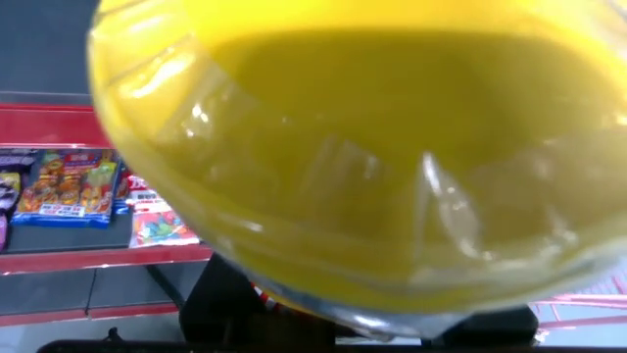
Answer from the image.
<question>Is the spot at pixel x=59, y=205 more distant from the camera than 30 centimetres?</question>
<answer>Yes.</answer>
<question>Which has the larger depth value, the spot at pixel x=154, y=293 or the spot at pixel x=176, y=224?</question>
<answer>The spot at pixel x=154, y=293.</answer>
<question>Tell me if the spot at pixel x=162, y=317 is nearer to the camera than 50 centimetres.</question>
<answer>No.</answer>
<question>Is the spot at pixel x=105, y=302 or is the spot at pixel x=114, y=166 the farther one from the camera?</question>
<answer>The spot at pixel x=105, y=302.</answer>
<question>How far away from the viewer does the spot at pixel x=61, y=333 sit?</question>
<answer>93.2 centimetres.</answer>
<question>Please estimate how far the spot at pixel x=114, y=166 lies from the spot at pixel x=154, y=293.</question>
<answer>46.5 centimetres.</answer>
